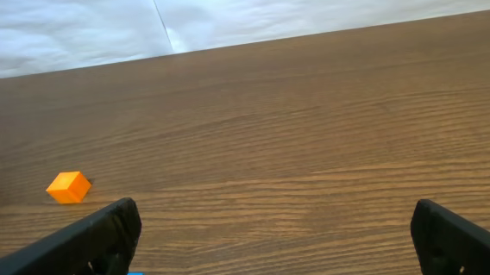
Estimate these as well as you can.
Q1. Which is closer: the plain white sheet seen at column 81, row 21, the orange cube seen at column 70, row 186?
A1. The nearer one is the orange cube.

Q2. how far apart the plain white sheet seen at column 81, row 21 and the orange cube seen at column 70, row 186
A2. It comes to 16.9 in.

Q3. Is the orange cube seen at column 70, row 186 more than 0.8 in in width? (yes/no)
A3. yes

